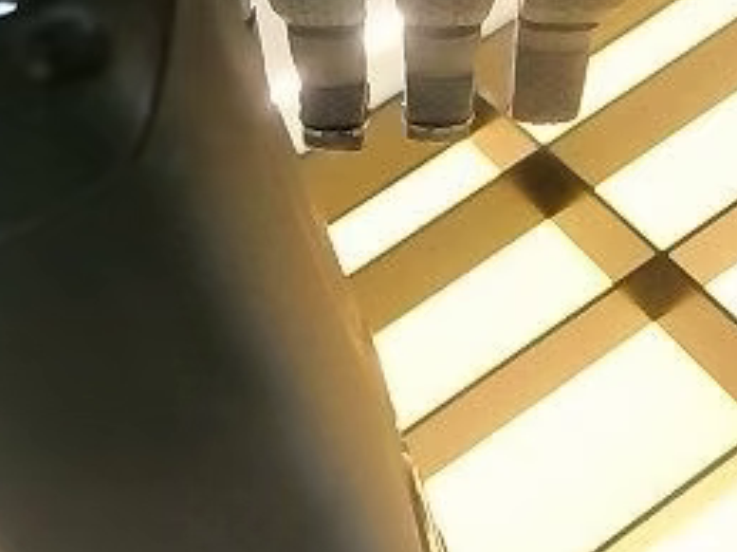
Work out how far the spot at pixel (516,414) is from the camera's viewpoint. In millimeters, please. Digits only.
820
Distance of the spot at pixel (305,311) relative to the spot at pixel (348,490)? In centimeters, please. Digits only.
1.5
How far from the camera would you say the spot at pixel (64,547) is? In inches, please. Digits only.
2.4
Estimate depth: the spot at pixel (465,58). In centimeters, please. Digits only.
17.5
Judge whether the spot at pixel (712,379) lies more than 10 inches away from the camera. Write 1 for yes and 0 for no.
1
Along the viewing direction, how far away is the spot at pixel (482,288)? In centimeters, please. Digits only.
89.9
